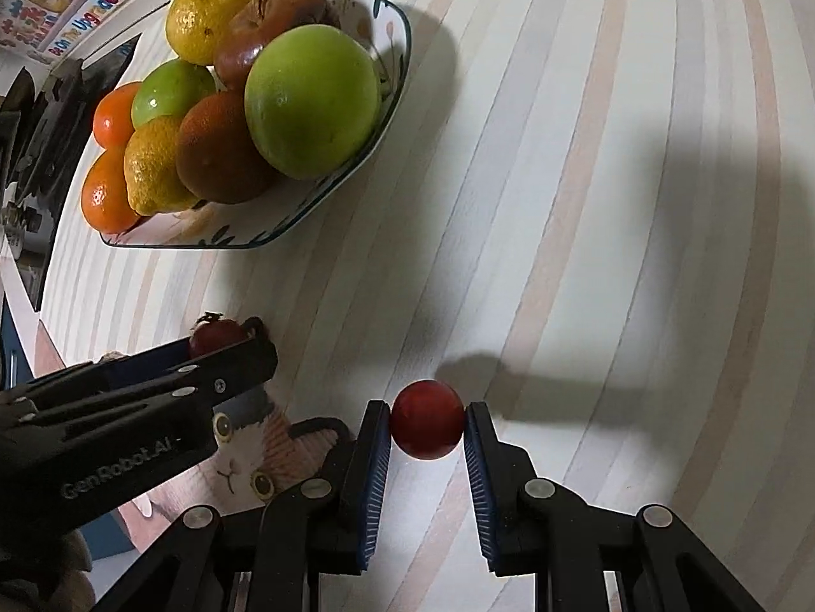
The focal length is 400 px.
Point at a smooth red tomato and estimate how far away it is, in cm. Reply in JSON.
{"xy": [426, 415], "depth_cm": 11.4}
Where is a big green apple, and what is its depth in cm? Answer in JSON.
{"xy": [313, 85], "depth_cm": 11.0}
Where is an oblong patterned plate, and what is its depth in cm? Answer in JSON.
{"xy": [370, 18], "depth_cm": 15.6}
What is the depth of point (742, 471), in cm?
10.5
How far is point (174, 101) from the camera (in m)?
0.171
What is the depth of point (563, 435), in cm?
13.1
